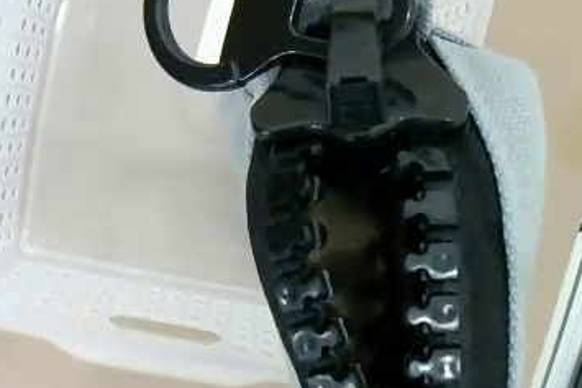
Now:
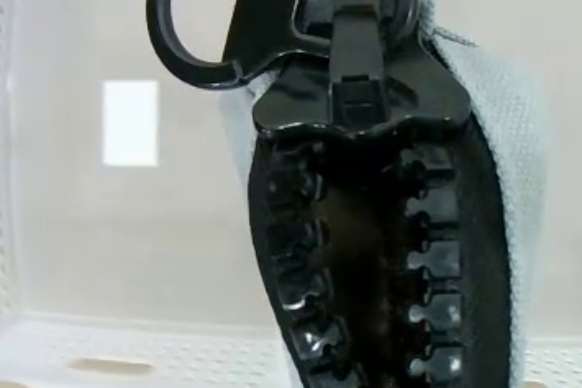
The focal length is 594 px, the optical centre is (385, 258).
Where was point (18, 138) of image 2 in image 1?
out of view
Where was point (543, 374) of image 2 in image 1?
[226, 326]
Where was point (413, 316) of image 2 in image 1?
moved
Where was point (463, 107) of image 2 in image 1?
on the gripper
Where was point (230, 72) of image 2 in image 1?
on the gripper
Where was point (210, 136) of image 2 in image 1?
out of view
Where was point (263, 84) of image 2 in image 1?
on the gripper
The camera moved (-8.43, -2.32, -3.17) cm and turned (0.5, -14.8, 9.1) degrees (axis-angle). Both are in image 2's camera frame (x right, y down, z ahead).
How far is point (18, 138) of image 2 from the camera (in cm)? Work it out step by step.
Same point in image 1: out of view, so can't triangulate
Depth ≈ 31.9 cm
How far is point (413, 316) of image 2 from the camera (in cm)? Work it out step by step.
Same point in image 1: it moved, so can't triangulate
Depth ≈ 9.0 cm
